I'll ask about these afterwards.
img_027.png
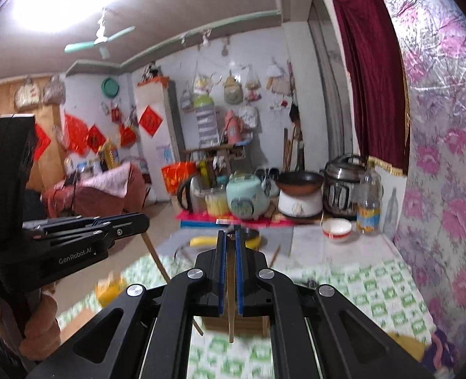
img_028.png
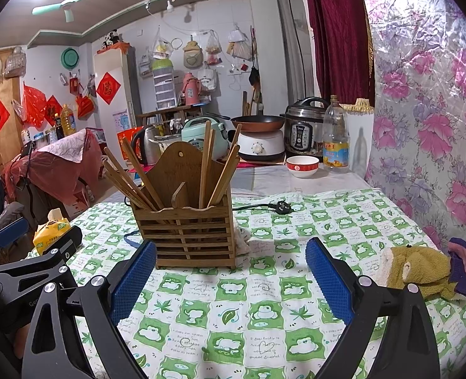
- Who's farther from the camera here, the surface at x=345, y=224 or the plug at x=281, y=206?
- I think the plug at x=281, y=206.
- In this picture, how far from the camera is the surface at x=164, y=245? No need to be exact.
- It's roughly 280 millimetres from the lens.
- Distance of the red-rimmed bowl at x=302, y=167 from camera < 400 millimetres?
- no
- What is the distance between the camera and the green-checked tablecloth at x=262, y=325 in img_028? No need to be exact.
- 189 millimetres or so.
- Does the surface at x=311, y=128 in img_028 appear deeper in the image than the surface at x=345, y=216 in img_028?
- yes
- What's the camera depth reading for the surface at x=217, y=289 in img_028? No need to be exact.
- Looks like 255 millimetres.
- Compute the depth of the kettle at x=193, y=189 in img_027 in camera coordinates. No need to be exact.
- Maybe 1133 millimetres.
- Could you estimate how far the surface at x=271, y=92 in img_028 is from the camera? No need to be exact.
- Roughly 1984 millimetres.
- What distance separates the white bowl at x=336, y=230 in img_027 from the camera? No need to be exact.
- I'd estimate 647 millimetres.
